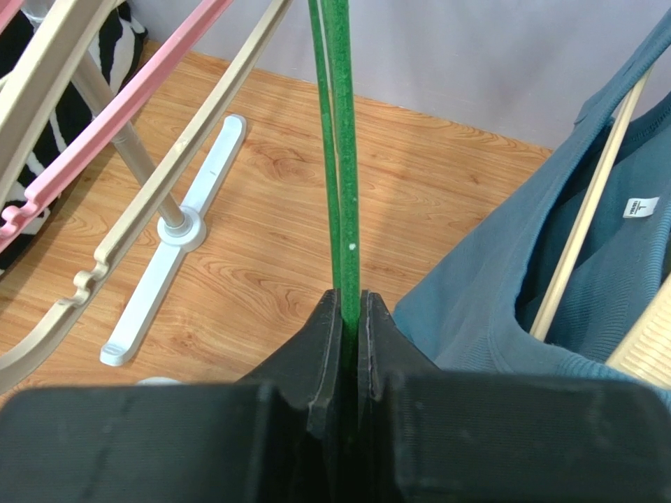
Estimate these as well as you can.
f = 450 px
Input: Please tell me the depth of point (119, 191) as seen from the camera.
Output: 64.5 centimetres
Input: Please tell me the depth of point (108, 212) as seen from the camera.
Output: 63.2 centimetres
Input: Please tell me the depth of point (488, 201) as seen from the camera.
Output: 63.3 centimetres
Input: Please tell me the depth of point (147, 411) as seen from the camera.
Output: 3.4 centimetres
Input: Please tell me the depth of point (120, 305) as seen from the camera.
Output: 58.3 centimetres
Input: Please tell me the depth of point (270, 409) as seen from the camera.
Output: 3.8 centimetres
